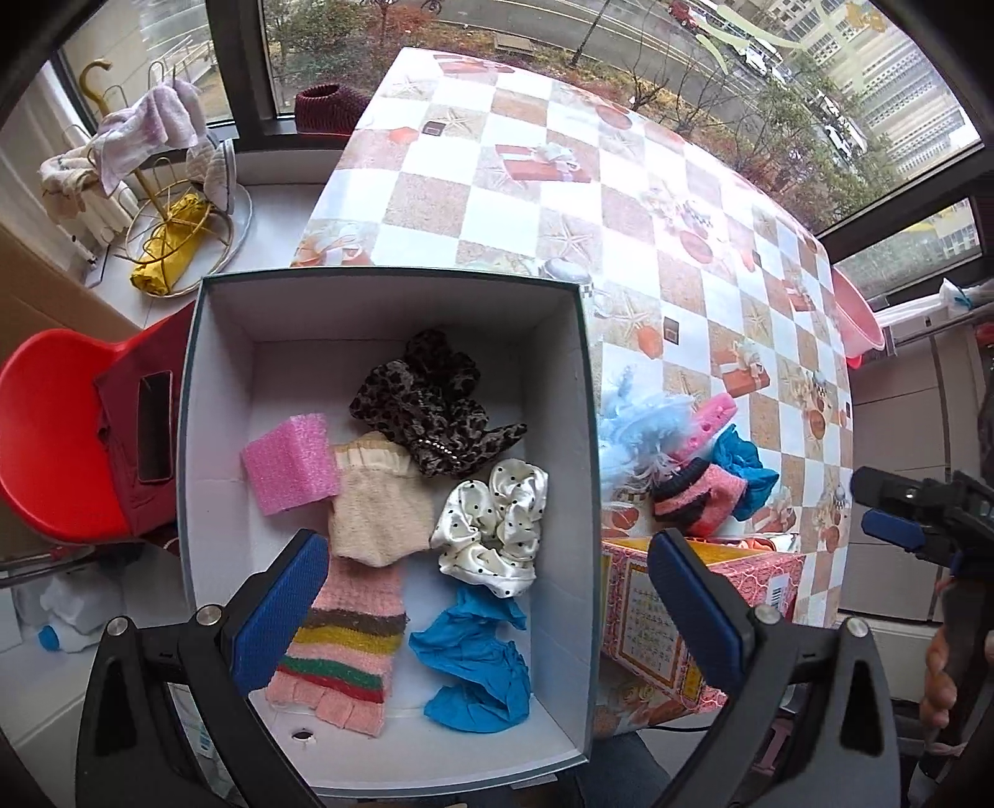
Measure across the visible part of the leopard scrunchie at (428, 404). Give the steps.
Physical size ≈ 6.7 cm
Opposite edges: (398, 444), (480, 376)
Size in the image = √((480 - 398)² + (444 - 376)²) = 107 px
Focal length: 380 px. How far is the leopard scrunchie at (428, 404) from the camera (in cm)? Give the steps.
Depth = focal length · physical size / size in the image = 380 · 6.7 / 107 = 23.8 cm
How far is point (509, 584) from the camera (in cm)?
20.7
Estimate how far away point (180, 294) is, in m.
0.680
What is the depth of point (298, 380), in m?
0.240
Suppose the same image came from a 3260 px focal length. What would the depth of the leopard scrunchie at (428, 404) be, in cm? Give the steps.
Depth = focal length · physical size / size in the image = 3260 · 6.7 / 107 = 204.1 cm
